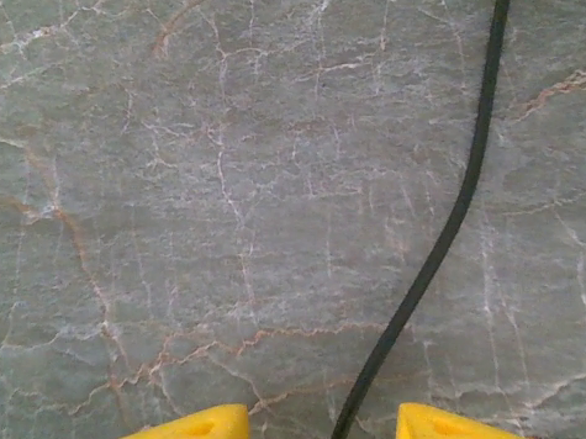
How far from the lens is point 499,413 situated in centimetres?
10.2

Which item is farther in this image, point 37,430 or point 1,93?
point 1,93

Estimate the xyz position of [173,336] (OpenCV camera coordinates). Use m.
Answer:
(-0.029, 0.029, 0.120)

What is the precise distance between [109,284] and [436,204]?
0.278 feet

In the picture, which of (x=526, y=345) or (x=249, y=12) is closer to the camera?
(x=526, y=345)

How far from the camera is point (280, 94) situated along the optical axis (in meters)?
0.128

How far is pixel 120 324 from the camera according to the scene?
0.123 meters

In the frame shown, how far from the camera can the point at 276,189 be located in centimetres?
12.3

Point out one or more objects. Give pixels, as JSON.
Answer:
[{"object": "black cable", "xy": [447, 239]}]

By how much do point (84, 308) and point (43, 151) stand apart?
4.6 centimetres

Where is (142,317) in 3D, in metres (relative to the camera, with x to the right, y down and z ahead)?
(-0.038, 0.025, 0.122)

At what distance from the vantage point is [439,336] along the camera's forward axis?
0.108m

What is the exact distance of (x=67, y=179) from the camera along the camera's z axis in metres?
0.135

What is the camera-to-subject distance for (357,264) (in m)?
0.115

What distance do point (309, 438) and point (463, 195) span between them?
0.221 ft

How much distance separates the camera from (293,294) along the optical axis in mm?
116

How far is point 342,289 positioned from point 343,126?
41 mm
